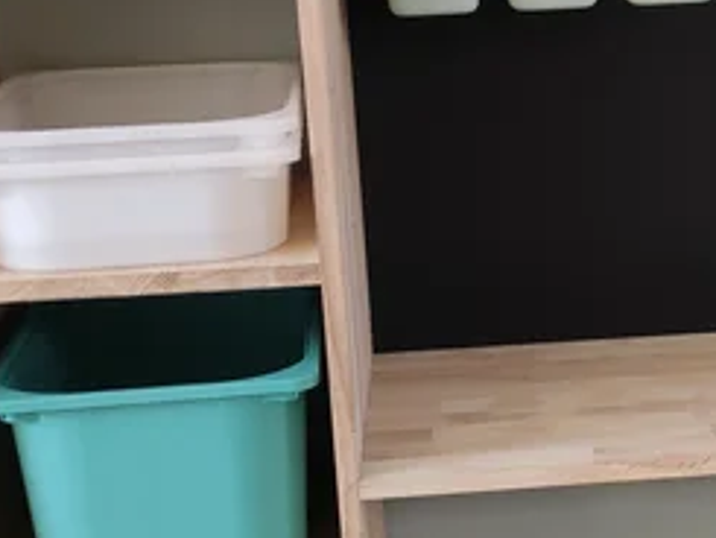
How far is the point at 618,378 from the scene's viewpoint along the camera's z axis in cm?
192

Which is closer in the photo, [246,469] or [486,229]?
[246,469]

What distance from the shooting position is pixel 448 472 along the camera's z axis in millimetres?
1680

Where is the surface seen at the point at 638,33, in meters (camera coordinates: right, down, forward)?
(0.34, -0.28, 1.99)

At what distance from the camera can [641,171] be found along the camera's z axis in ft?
6.67

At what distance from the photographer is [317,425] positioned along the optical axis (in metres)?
2.16

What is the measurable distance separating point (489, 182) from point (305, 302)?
0.27 m

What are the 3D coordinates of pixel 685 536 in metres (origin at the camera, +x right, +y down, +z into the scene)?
(0.44, 0.36, 2.20)

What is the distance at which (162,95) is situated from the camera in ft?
6.52

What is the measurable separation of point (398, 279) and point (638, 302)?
30 centimetres

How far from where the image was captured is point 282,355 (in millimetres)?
2052

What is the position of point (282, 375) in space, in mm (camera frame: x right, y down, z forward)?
(-73, 107, 1688)

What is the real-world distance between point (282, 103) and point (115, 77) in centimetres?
26

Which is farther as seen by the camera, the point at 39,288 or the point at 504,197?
the point at 504,197

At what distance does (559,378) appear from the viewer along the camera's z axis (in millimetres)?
1937

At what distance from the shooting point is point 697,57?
1.99 meters

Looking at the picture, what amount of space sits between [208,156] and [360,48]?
440mm

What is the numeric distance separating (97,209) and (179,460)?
26 cm

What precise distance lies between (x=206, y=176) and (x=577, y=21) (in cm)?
58

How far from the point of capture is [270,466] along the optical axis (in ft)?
5.66
